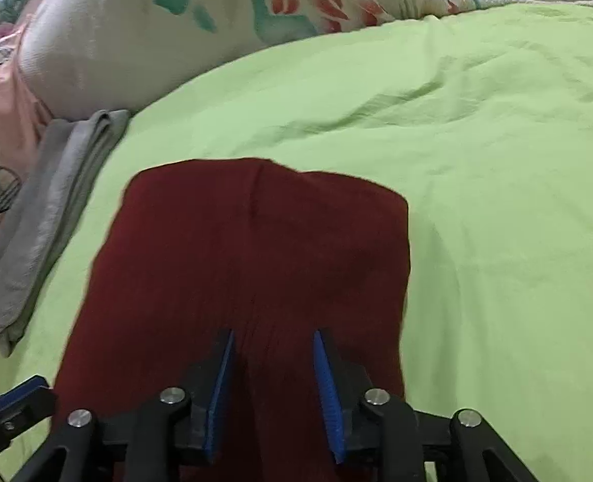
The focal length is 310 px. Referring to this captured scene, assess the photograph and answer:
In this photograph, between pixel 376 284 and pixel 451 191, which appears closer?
pixel 376 284

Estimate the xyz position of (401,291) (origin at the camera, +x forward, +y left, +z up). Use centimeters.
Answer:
(14.2, -5.0, -2.3)

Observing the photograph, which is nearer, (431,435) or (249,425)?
(431,435)

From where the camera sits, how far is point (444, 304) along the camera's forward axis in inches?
6.34

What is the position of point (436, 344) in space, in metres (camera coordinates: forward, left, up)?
(0.150, -0.076, -0.054)

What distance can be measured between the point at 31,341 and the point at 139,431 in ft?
1.406

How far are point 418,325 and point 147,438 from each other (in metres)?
0.147

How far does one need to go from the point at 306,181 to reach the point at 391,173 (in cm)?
7.5

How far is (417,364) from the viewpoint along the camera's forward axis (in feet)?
0.488

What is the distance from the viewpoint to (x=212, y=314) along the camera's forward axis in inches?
5.61

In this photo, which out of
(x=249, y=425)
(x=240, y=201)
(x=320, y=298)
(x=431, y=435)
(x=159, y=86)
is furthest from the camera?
(x=159, y=86)

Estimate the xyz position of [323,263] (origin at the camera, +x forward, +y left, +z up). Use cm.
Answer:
(15.3, -1.3, -1.1)

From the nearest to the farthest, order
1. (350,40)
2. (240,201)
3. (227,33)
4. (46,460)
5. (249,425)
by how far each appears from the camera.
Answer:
(46,460)
(249,425)
(240,201)
(350,40)
(227,33)

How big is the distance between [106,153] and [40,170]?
0.207 metres

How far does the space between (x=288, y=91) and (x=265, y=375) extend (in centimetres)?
31.1

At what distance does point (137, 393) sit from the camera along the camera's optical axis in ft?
0.396

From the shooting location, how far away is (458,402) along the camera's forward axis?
0.124 meters

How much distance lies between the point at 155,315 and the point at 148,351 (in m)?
0.020

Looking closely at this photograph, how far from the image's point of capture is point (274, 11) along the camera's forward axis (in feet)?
1.190

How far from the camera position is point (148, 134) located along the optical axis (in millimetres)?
436

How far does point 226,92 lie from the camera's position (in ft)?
1.287

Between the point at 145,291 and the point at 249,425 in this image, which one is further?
the point at 145,291

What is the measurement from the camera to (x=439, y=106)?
24.6 centimetres
